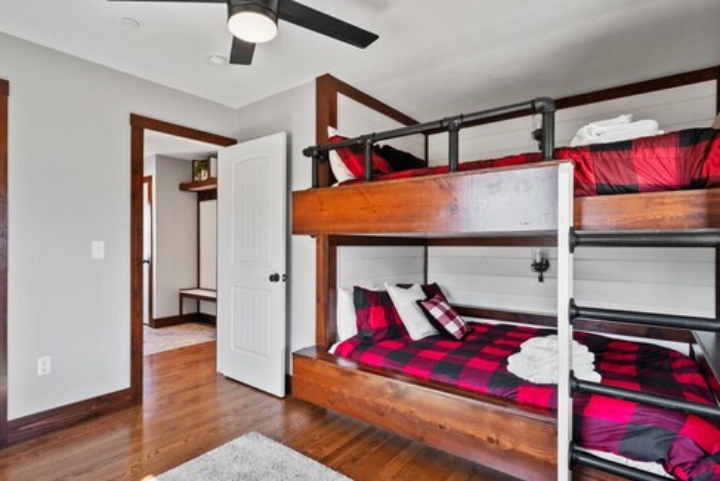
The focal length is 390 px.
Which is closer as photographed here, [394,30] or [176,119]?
[394,30]

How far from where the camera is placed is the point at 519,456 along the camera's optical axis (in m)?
1.85

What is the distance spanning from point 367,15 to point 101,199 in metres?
2.13

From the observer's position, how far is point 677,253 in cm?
300

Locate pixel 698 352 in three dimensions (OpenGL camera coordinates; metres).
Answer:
(2.10, -0.71, -2.67)

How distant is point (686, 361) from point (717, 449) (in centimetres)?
104

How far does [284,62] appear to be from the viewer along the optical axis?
2.75m

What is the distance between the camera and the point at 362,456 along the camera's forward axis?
2221 millimetres

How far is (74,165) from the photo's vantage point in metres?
2.48

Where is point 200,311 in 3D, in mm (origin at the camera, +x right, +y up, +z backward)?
(-2415, -1069, -5679)

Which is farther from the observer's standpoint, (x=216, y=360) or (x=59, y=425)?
(x=216, y=360)

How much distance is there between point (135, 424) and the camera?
97.5 inches

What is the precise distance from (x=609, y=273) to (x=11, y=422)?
4.23 m

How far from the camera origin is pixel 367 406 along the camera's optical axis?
7.62 ft

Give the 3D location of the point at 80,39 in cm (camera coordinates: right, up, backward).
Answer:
(-174, 125, -232)

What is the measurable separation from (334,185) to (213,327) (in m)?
3.63

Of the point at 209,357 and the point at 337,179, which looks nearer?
the point at 337,179

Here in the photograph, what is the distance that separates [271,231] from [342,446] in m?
1.63

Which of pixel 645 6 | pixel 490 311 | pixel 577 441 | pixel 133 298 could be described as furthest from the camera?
pixel 490 311

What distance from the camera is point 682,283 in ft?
9.86

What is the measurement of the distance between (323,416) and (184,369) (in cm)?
165

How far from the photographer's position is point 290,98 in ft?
10.5

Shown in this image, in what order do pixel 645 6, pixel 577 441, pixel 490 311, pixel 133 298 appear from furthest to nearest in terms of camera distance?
1. pixel 490 311
2. pixel 133 298
3. pixel 645 6
4. pixel 577 441
